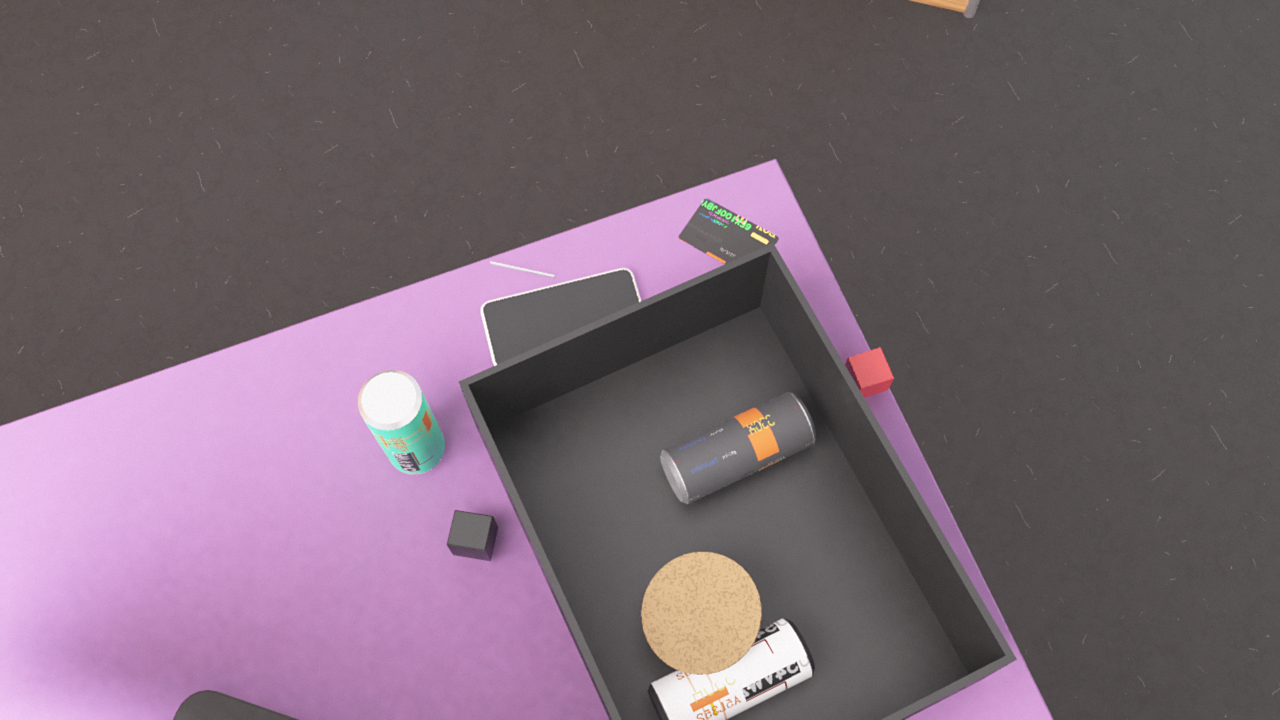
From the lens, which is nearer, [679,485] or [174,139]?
[679,485]

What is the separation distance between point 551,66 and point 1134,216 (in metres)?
1.113

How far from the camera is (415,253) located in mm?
2251

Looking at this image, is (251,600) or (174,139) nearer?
(251,600)

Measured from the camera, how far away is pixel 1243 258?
2231 millimetres

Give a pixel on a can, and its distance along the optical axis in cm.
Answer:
(738, 447), 110.0 cm

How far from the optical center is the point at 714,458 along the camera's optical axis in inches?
43.16

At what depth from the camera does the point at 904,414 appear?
6.977 feet

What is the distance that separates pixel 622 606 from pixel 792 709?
0.170 meters

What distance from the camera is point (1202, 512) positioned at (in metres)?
2.058

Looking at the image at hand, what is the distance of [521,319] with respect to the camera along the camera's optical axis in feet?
3.936

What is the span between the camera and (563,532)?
1.126 meters

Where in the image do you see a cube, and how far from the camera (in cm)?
[870, 372], 115.0 cm

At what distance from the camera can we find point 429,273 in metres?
2.236

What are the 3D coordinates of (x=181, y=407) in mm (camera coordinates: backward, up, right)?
(-1178, -45, -431)

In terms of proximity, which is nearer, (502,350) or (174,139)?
(502,350)

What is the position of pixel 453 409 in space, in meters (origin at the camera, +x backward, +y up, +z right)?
(-1.175, -0.046, -0.175)

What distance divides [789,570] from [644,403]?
20.3cm

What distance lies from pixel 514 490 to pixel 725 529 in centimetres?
21.3
